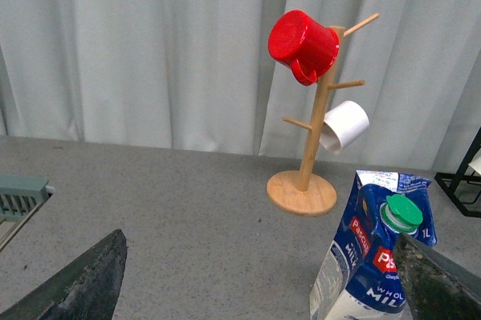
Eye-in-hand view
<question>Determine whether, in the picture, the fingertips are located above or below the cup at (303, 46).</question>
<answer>The fingertips appear below the cup at (303, 46) in the picture.</answer>
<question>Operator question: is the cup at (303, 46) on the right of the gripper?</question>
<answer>yes</answer>
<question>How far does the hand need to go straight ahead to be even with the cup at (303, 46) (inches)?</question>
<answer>Along where the gripper points, the separation between its tips and the cup at (303, 46) is 13.7 in.</answer>
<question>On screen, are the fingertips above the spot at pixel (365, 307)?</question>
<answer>Yes.</answer>
